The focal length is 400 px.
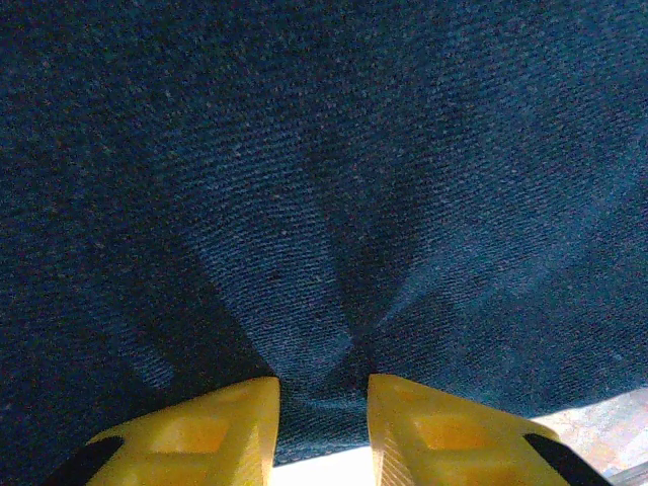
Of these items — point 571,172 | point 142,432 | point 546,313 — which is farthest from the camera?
point 546,313

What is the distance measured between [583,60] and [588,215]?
4.1 centimetres

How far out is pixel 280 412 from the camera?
9.5 cm

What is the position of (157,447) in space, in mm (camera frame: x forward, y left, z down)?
(62, 25, 32)

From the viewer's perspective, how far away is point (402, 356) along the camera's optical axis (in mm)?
102

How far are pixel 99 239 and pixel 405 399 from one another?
6.4cm

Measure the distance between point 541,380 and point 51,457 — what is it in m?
0.137

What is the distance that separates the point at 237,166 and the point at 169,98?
0.015m

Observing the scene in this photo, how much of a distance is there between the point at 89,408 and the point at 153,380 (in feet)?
0.044

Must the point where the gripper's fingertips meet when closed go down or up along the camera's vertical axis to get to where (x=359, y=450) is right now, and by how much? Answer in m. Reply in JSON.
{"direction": "down", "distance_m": 0.036}

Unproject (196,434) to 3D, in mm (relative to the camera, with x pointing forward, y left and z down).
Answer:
(71, 22, 34)

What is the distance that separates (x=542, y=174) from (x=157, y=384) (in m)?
0.097

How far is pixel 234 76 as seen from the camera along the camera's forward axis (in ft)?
0.214

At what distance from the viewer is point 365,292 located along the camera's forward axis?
0.291 feet

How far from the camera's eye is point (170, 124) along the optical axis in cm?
6.6

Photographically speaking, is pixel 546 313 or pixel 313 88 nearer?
pixel 313 88

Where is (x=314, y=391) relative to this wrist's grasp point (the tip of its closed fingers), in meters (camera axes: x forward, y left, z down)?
(0.006, 0.002, 0.001)

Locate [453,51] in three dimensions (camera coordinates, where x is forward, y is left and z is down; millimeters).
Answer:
(72, -25, -35)

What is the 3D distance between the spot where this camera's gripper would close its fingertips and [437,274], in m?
0.039

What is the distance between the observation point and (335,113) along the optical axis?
7.2 cm

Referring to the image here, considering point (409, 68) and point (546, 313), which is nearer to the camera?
point (409, 68)

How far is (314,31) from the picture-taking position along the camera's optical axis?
6.4cm

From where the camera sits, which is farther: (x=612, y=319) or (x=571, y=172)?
(x=612, y=319)

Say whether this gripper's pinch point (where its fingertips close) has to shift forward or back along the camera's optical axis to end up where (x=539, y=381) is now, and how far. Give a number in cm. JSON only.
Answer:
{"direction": "forward", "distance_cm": 3.6}

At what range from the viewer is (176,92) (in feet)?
0.210

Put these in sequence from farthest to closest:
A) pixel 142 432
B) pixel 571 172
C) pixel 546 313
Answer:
pixel 546 313 → pixel 571 172 → pixel 142 432

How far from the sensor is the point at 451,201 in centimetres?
8.4
